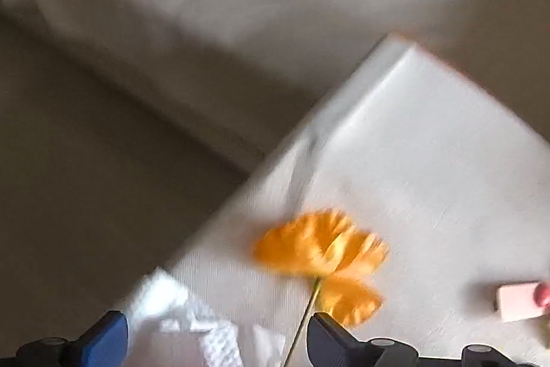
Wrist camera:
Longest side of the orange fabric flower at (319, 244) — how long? About 7.5 centimetres
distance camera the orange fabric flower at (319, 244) About 23.9 centimetres
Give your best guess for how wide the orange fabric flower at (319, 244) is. About 3.7 centimetres
